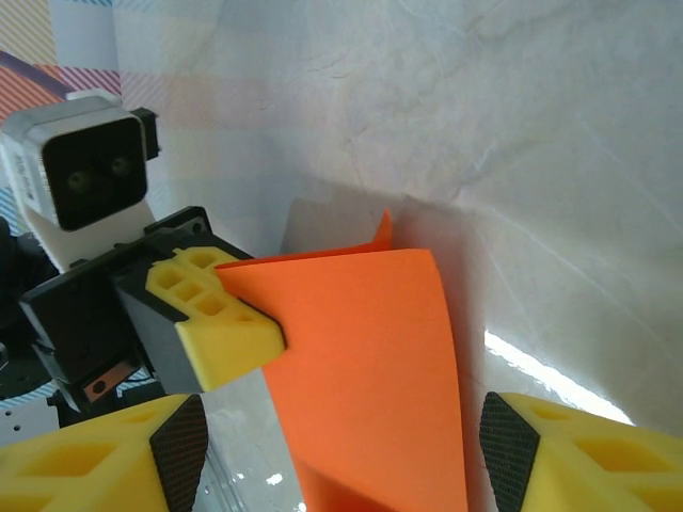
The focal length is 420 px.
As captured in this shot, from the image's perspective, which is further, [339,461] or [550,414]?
[339,461]

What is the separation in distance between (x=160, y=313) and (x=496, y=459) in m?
0.124

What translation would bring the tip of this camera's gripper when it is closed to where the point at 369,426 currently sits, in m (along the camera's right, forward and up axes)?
(0.011, 0.061, -0.027)

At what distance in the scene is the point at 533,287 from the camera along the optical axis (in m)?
0.105

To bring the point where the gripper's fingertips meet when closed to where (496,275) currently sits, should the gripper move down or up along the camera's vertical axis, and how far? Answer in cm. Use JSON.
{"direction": "up", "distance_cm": 3.0}

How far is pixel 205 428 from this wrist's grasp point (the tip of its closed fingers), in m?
0.032

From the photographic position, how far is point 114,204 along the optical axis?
0.178 m

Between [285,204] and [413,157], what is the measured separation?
0.313 ft

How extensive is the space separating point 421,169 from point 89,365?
6.35 inches

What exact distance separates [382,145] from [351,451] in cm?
11.8

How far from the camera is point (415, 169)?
134 mm

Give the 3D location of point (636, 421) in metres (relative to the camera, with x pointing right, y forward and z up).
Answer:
(0.065, 0.089, -0.035)

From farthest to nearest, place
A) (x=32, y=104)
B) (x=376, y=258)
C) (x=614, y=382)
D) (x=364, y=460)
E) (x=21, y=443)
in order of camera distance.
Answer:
(x=32, y=104) > (x=364, y=460) > (x=376, y=258) > (x=614, y=382) > (x=21, y=443)

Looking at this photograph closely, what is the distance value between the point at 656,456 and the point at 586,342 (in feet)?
0.117

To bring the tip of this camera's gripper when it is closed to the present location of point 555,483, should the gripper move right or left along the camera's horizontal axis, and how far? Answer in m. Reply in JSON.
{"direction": "right", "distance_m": 0.032}

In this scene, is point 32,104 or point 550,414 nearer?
point 550,414

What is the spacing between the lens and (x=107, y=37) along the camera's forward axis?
0.629 metres

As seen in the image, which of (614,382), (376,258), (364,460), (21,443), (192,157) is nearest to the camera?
(21,443)

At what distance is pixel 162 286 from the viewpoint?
6.79 inches

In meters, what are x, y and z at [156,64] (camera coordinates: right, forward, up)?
(-0.176, 0.406, 0.188)

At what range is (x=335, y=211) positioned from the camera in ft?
0.578

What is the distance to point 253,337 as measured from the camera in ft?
0.530

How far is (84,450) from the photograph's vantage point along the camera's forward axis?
0.231 ft

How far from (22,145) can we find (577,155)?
0.174 m

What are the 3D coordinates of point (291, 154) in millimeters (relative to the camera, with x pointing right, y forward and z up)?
(-21, 201, 50)

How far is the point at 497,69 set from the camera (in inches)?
4.10

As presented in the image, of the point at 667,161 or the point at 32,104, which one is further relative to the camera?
the point at 32,104
